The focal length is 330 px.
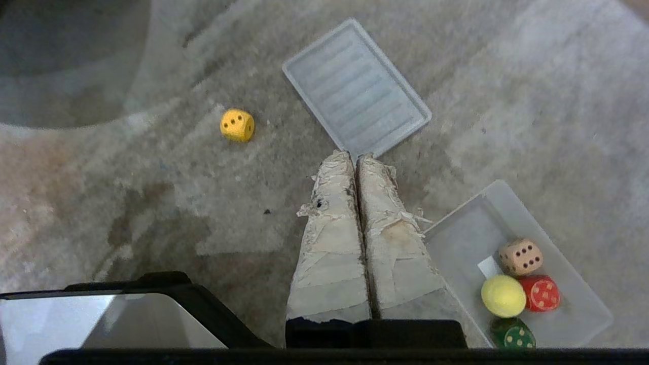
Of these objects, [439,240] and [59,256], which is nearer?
[439,240]

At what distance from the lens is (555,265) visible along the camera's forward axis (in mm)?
525

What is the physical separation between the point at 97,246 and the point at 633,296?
3.220 ft

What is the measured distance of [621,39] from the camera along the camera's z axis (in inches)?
24.25

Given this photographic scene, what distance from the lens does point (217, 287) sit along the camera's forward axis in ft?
2.002

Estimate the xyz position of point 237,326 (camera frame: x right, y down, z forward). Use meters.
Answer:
(-0.111, 0.179, 0.411)

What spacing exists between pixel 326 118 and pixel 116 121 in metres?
0.447

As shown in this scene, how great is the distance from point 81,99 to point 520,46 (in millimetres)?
918

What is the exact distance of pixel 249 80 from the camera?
0.671 meters

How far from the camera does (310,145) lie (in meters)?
0.636

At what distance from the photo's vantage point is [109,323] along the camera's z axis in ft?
1.208

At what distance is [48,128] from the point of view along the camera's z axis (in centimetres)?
69.8

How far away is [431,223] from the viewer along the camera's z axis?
591 millimetres

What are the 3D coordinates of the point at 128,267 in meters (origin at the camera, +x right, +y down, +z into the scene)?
(-0.386, 0.163, 0.632)

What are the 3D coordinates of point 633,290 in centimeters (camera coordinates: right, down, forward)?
(52.1, 17.9, 54.6)

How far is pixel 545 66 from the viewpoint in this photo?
620 mm

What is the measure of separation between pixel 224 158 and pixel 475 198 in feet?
1.586

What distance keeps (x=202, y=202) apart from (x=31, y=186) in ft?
1.247

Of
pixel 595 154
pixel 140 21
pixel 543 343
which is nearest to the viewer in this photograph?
pixel 543 343

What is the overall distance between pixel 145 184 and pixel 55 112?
0.909 feet

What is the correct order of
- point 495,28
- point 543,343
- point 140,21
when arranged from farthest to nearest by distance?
point 140,21
point 495,28
point 543,343

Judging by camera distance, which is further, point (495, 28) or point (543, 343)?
point (495, 28)
